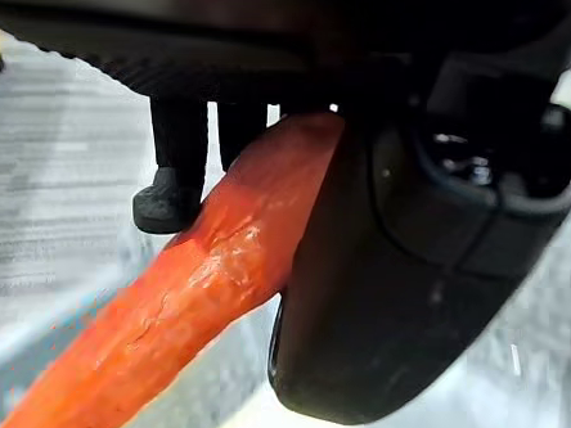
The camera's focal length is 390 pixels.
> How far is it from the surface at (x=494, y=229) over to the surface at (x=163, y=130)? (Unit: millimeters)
Around 95 mm, point to point.
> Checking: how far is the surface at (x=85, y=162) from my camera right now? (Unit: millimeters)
It's about 952 mm away.
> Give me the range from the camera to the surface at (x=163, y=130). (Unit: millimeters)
Maybe 118 mm.
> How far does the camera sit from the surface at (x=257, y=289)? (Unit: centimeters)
About 9.8 cm from the camera.
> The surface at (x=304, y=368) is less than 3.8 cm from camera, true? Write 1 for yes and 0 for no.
0
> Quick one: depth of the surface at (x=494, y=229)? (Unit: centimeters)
Approximately 5.6 cm.
